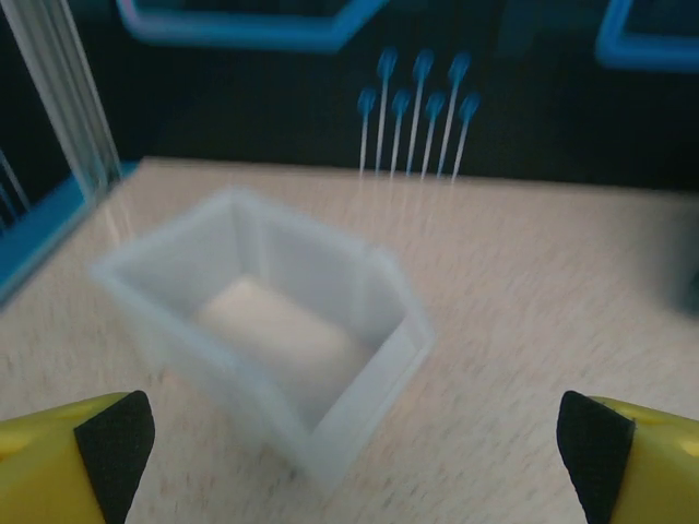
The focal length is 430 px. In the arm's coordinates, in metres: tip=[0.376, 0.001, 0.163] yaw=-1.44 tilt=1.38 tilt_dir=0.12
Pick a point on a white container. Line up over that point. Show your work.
White container: at (403, 318)
Going straight down, the gripper lands: below the image
Gap right in the image: about 0.036 m
Gap up in the image: about 0.140 m
Image right, in the arm's axes = (cos(yaw), sin(yaw)) = (cos(-1.44), sin(-1.44)) = (0.130, -0.991)
Image up, in the arm's axes = (-sin(yaw), cos(yaw)) = (0.991, 0.130)
Move = gap right * image right + gap up * image up = 0.036 * (0.130, -0.991) + 0.140 * (0.991, 0.130) = (0.143, -0.017) m
New position = tip + move = (0.376, 0.001) + (0.143, -0.017) = (0.519, -0.016) m
Length of the move = sqrt(0.143^2 + (-0.017)^2) = 0.144 m
Lined up already (within 0.02 m)? 0.144 >= 0.02, so no
